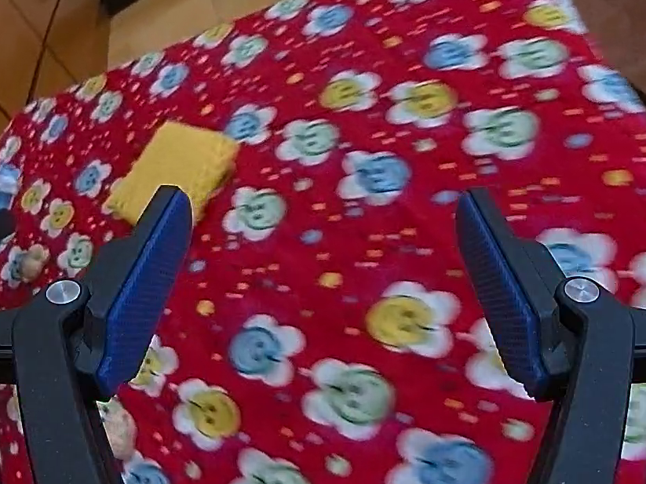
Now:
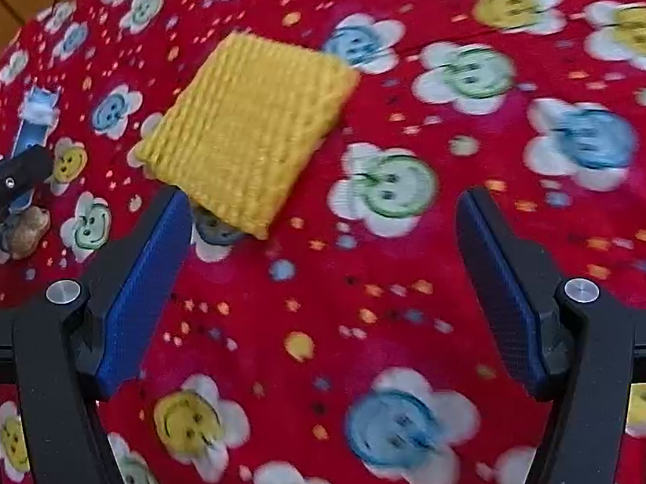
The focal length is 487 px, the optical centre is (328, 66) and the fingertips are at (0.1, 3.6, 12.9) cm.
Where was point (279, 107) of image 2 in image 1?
[192, 166]
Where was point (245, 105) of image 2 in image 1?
[175, 167]
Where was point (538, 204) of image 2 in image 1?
[342, 216]
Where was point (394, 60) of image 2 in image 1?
[267, 134]
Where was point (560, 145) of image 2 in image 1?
[360, 180]
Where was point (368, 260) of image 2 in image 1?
[245, 255]
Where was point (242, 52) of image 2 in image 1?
[175, 133]
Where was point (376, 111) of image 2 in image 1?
[253, 167]
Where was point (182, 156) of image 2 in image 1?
[136, 201]
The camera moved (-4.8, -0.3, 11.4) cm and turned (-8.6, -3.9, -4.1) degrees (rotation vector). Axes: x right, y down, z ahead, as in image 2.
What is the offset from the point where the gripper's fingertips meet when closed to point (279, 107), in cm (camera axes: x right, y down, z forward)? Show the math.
In image 1: (192, 166)
Lens distortion: too large to triangulate
Estimated depth: about 17.9 cm
Right of the camera = (x - centre x) * depth / focal length = (279 - 328) * 17.9 / 487 = -1.8 cm
Down from the camera = (y - centre y) * depth / focal length = (107 - 66) * 17.9 / 487 = 1.5 cm
Offset = (right, down, depth) - fingertips = (-1.8, 1.5, 17.9) - (0.1, 3.6, 12.9) = (-1.9, -2.1, 5.0) cm
If I closed now, would that point be between the fingertips? no
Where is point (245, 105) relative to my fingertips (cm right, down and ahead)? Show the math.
In image 1: (175, 167)
Lens distortion: too large to triangulate
Estimated depth: about 19.1 cm
Right of the camera = (x - centre x) * depth / focal length = (245 - 328) * 19.1 / 487 = -3.3 cm
Down from the camera = (y - centre y) * depth / focal length = (105 - 66) * 19.1 / 487 = 1.5 cm
Offset = (right, down, depth) - fingertips = (-3.3, 1.5, 19.1) - (0.1, 3.6, 12.9) = (-3.4, -2.1, 6.2) cm
If I closed now, would that point be between the fingertips? no
